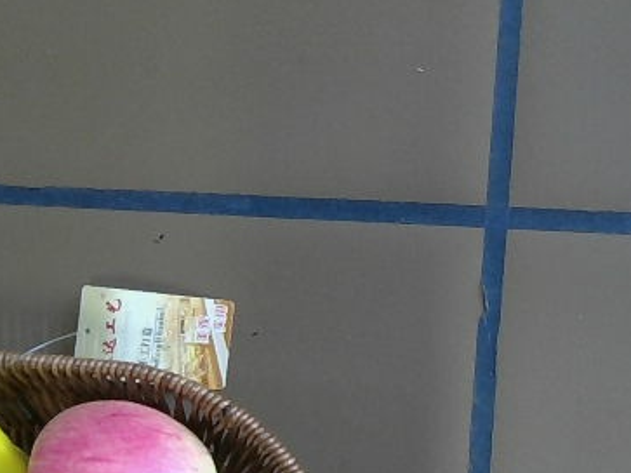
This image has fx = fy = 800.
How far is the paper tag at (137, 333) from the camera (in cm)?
37.2
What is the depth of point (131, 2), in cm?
38.3
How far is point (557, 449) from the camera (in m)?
0.361
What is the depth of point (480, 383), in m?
0.365
